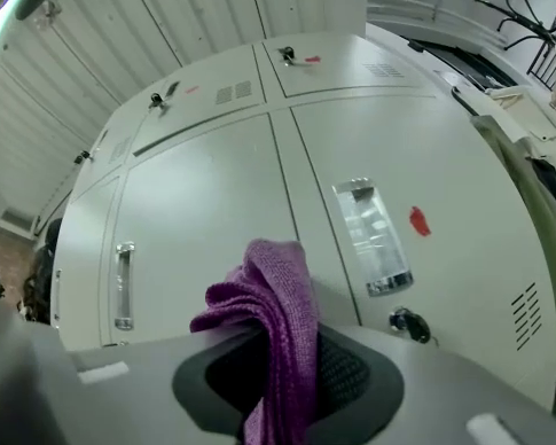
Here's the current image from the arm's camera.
Input: What's the z-distance of the cloth at x=272, y=298 from the camera? Report lengths in mm.
Output: 85 millimeters or so.
Input: What is the distance between the camera and the point at x=307, y=166? Report lengths in mm.
Output: 179 millimeters, roughly.
Input: whether the point at x=319, y=103 is farther from the viewer than the point at x=319, y=343
Output: yes
